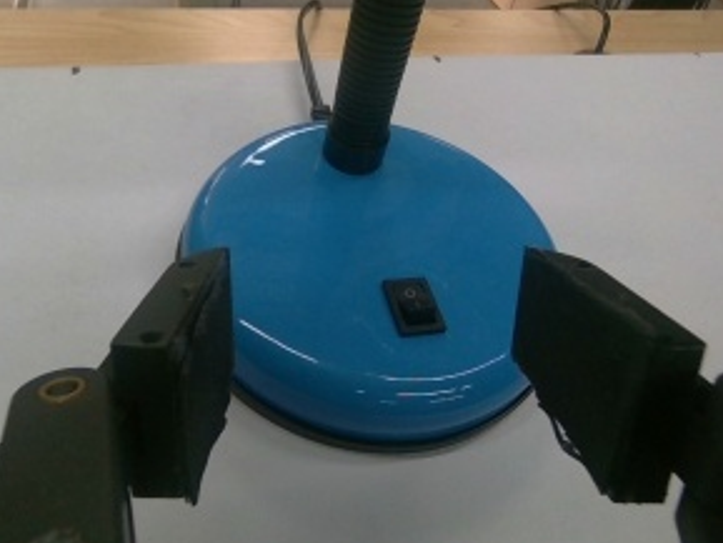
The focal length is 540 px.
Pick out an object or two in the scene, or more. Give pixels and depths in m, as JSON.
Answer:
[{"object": "black rocker switch", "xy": [416, 306], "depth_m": 0.169}]

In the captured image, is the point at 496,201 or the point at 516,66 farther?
the point at 516,66

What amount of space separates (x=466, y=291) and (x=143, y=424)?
0.128m

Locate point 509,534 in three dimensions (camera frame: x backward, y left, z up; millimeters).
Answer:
(-158, -42, -76)

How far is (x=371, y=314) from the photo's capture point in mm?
169

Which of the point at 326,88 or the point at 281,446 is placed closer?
the point at 281,446

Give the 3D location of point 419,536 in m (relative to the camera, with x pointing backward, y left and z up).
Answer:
(-0.153, -0.016, -0.075)

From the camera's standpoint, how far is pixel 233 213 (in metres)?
0.184

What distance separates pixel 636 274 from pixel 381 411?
0.468 feet

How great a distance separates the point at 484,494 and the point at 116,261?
0.148 m

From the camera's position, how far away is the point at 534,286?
0.105m

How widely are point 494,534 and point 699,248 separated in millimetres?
174

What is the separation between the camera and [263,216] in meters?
0.186

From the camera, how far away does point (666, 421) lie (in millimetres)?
77

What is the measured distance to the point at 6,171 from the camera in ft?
0.693

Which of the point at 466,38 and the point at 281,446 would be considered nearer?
the point at 281,446

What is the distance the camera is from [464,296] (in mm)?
179

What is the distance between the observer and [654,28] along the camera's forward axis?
1.437 feet
